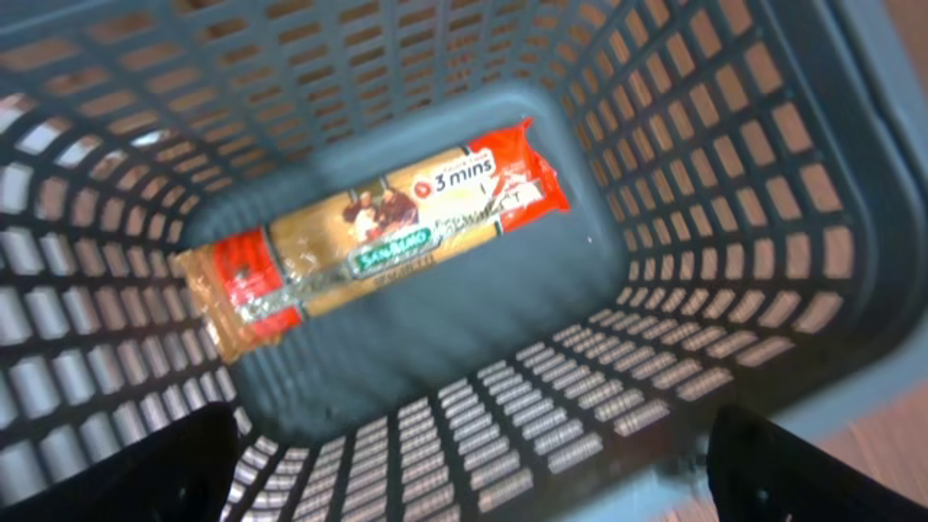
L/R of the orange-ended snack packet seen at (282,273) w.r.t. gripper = left
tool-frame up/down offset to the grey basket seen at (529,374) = 156 mm down
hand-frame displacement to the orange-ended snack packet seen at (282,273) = 150 mm to the left / 104 mm down / 267 mm forward
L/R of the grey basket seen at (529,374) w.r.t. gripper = right
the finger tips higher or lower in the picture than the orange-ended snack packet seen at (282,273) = lower
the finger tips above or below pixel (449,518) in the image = above
